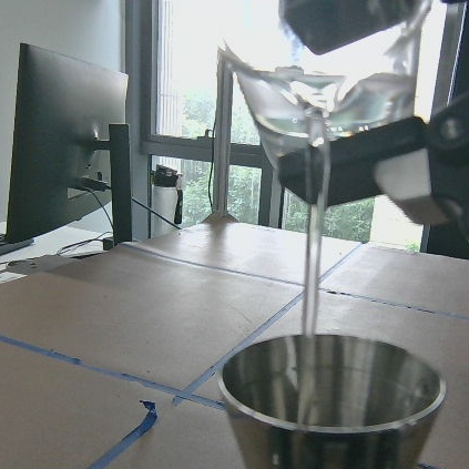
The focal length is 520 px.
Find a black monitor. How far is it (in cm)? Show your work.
Position in the image: (71, 132)
Edge pixels: (68, 222), (70, 57)
Apparent size = sqrt((70 - 68)^2 + (222 - 57)^2) = 165 px
Actual size: about 31.4 cm
Distance = focal length * actual size / apparent size = 520 * 31.4 / 165 = 99.0 cm
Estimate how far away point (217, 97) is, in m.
1.25
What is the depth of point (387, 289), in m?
0.90
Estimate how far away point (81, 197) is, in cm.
107.9
